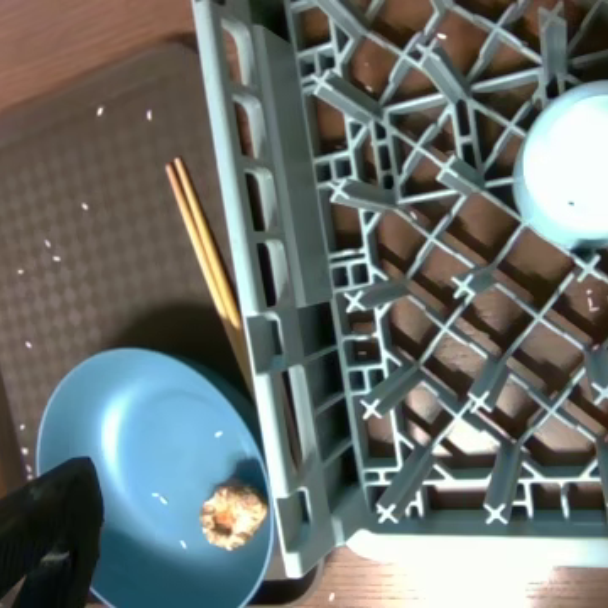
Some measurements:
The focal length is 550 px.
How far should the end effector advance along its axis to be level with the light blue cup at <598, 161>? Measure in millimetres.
139 mm

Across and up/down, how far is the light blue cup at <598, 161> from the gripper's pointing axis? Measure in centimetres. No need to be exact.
right: 9 cm, then up: 3 cm

